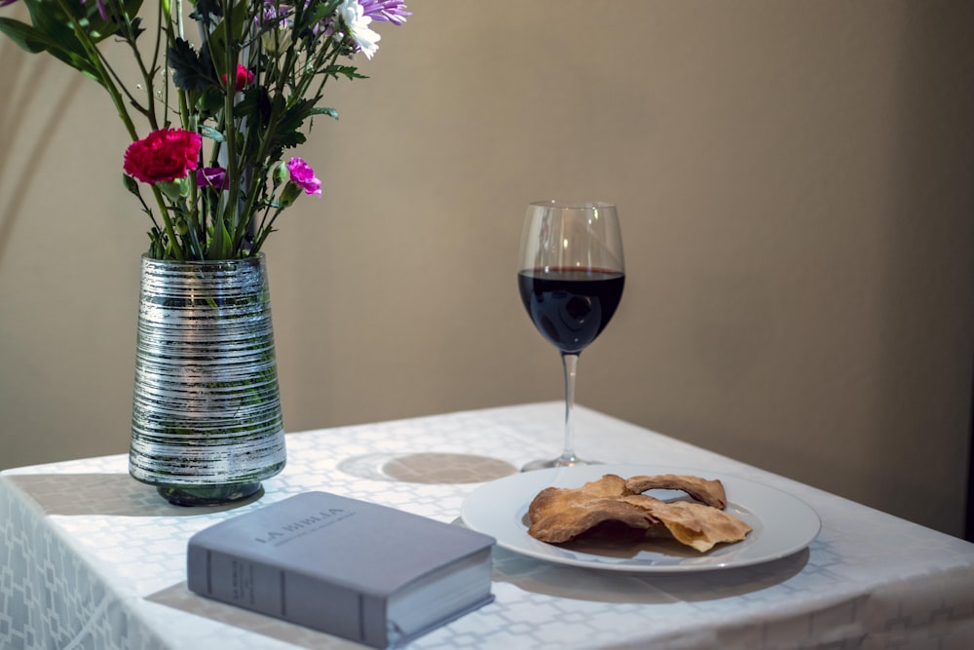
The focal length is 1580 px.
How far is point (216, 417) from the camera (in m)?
1.227
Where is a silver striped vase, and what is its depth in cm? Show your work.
Pixel: (205, 381)
Edge pixels: (205, 262), (206, 504)
Size in the image = sqrt((206 - 205)^2 + (504 - 262)^2) = 242 px
Physical size ≈ 18.9 cm
Depth = focal length * physical size / size in the image = 1580 * 18.9 / 242 = 123.4 cm
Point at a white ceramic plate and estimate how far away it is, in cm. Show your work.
Pixel: (654, 555)
Edge pixels: (461, 512), (817, 532)
Size in the image = sqrt((817 - 461)^2 + (532 - 512)^2) = 357 px
Physical size ≈ 26.4 cm
Depth = focal length * physical size / size in the image = 1580 * 26.4 / 357 = 116.8 cm
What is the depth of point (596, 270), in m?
1.331
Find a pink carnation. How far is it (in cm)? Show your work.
Pixel: (163, 156)
Edge pixels: (123, 167), (202, 143)
Size in the image = sqrt((202 - 123)^2 + (167 - 143)^2) = 83 px
Physical size ≈ 6.0 cm
Depth = focal length * physical size / size in the image = 1580 * 6.0 / 83 = 114.2 cm
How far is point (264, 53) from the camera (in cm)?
127.2
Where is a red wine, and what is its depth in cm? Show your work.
Pixel: (571, 303)
Edge pixels: (521, 300), (618, 305)
Size in the image = sqrt((618 - 521)^2 + (305 - 300)^2) = 97 px
Physical size ≈ 8.2 cm
Depth = focal length * physical size / size in the image = 1580 * 8.2 / 97 = 133.6 cm
